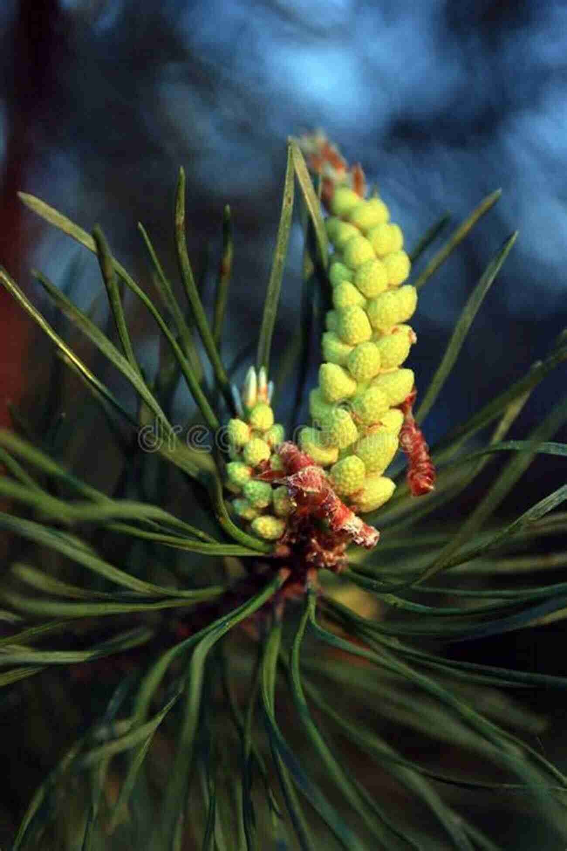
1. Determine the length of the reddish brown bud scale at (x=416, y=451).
1.3 cm.
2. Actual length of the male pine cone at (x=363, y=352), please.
4.0 cm.
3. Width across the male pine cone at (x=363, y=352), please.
1.1 cm.
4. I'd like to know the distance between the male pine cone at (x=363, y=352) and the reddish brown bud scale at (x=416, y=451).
1.6 cm.
